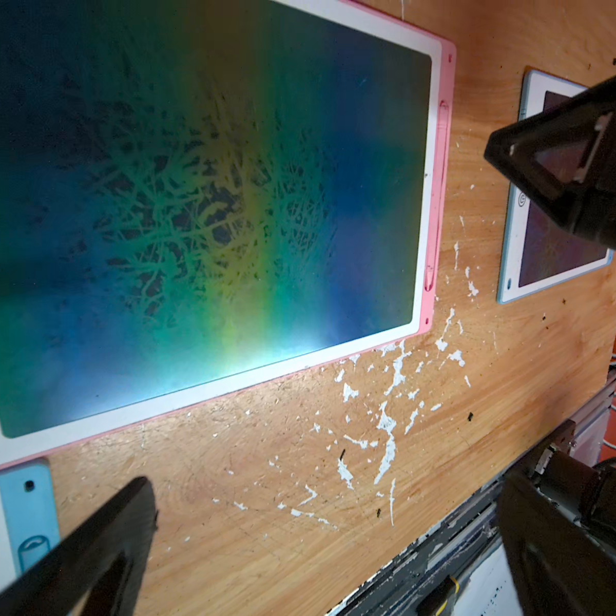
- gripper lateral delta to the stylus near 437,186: 3.2 inches right
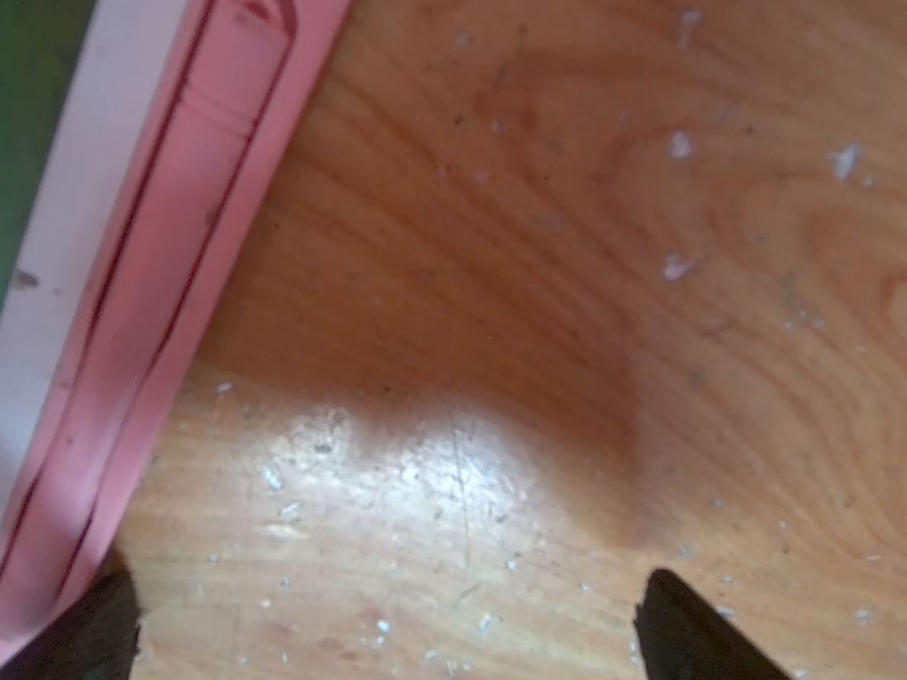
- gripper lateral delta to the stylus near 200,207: 0.9 inches left
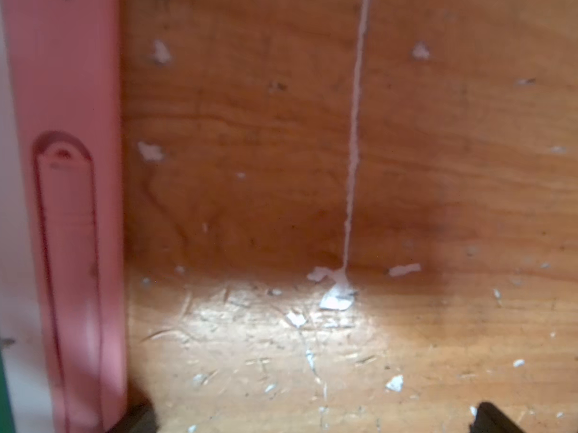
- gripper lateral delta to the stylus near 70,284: 2.2 inches left
